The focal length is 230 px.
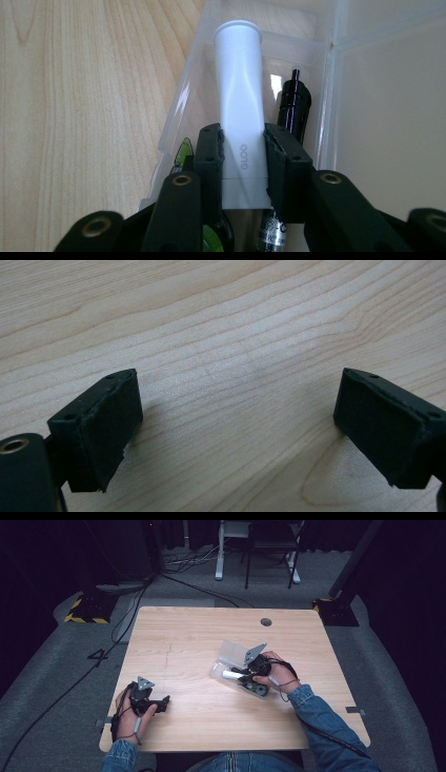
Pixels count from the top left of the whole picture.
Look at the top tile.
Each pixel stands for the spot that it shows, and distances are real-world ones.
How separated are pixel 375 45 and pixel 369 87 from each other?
3.1cm

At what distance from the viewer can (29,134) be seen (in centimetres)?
12.0

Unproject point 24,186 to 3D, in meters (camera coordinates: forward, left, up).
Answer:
(0.112, 0.098, -0.030)

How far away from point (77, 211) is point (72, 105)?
57mm

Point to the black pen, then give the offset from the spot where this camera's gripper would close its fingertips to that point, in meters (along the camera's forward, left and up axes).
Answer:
(294,105), offset (0.006, -0.028, 0.017)

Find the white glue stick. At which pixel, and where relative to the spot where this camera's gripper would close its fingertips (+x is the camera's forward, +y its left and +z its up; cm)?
(240, 99), offset (-2.2, 0.2, 1.7)

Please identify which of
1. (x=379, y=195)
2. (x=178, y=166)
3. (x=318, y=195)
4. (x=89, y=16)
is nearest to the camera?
(x=318, y=195)

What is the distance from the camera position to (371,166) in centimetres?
12.1

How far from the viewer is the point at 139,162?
118 mm

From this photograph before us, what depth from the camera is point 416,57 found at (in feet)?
0.471

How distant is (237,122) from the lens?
88 mm

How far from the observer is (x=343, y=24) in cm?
14.9

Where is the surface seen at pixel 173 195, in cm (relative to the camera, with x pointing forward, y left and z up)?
(6.0, 1.3, -1.8)

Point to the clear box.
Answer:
(173, 121)

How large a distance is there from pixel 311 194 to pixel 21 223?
5.12 inches

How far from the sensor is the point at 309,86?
13.4 cm

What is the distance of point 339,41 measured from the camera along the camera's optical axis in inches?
5.71

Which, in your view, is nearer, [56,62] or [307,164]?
[307,164]

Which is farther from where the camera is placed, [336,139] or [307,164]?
[336,139]

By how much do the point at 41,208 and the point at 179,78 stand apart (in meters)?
0.094
